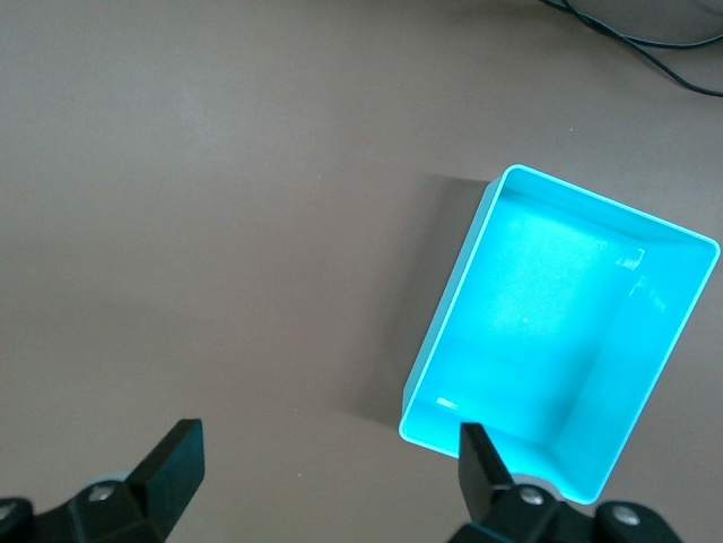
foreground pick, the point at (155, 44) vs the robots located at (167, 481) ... The robots located at (167, 481).
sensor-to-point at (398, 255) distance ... 56.4 cm.
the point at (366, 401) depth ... 59.1 cm.
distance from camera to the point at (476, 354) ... 57.7 cm.
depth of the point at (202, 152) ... 55.3 cm.
